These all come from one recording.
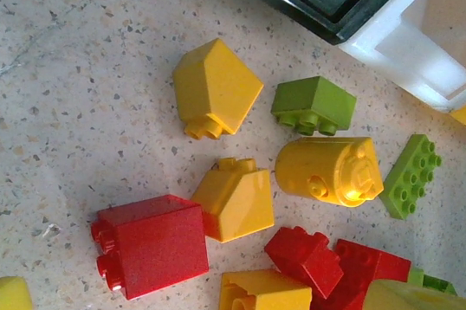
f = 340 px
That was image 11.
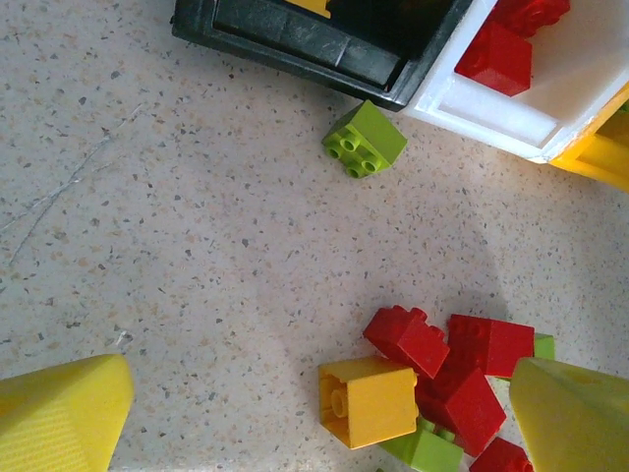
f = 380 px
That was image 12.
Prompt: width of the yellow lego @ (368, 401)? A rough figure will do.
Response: Just about 49 millimetres.

